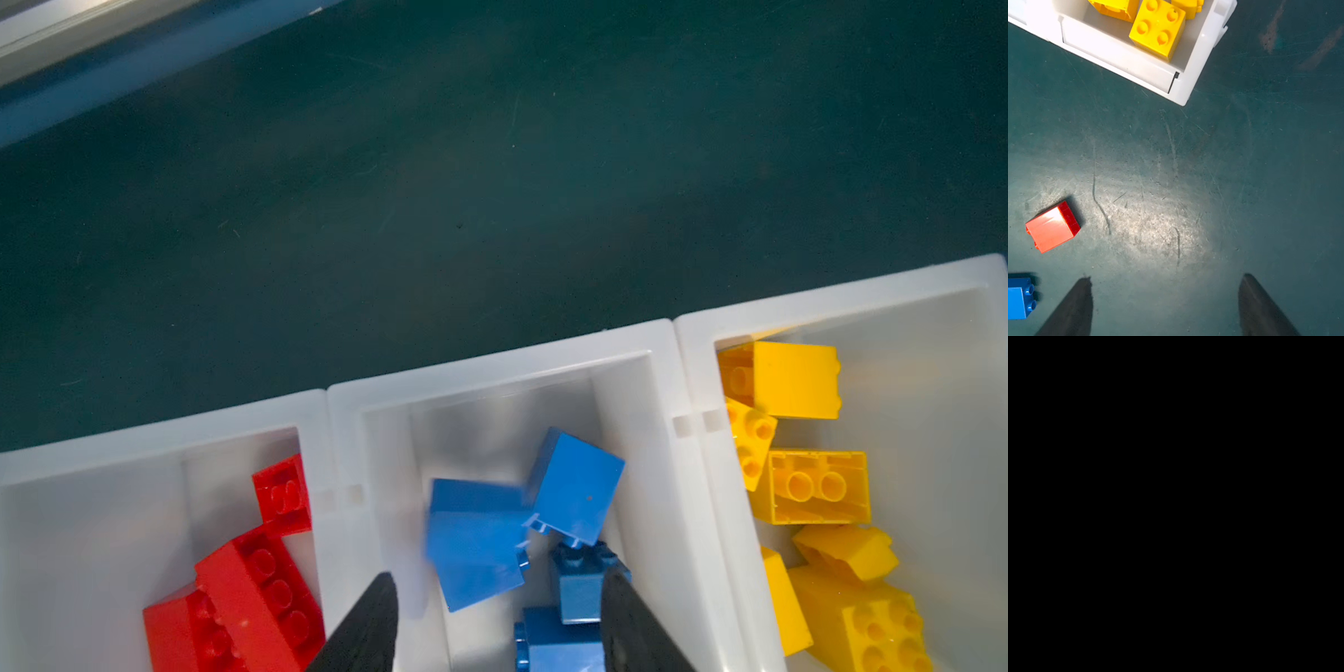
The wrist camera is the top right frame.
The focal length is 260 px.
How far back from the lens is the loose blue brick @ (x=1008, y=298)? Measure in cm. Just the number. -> 25.3
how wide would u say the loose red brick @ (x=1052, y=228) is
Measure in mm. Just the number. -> 43
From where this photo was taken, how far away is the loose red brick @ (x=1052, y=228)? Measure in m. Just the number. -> 0.243
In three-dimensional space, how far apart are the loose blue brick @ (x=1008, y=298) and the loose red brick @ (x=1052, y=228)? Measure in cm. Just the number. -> 8.4
